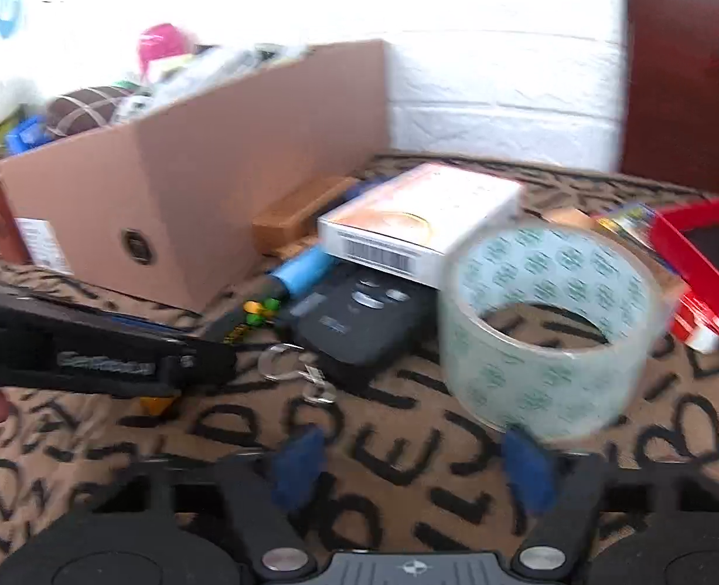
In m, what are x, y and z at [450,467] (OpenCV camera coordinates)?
(0.032, 0.062, 0.146)

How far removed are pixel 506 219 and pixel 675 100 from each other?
0.231 meters

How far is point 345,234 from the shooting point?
20.8cm

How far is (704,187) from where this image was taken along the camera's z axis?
30.2cm

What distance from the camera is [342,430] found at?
16.6 centimetres

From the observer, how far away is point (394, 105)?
42.9 centimetres

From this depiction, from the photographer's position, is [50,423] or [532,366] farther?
[50,423]

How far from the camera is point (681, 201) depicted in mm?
271

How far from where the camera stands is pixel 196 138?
0.712ft

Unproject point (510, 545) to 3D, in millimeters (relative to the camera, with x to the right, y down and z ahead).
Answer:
(47, 81, 118)

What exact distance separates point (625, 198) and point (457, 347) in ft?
0.756

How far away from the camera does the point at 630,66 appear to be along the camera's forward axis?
28.7cm

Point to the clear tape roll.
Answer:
(549,328)

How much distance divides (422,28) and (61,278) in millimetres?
401

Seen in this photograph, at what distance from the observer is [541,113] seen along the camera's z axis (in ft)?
1.196

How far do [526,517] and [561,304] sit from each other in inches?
4.36

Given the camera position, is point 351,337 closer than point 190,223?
Yes

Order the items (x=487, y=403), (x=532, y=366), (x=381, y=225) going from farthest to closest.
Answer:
(x=381, y=225) → (x=487, y=403) → (x=532, y=366)
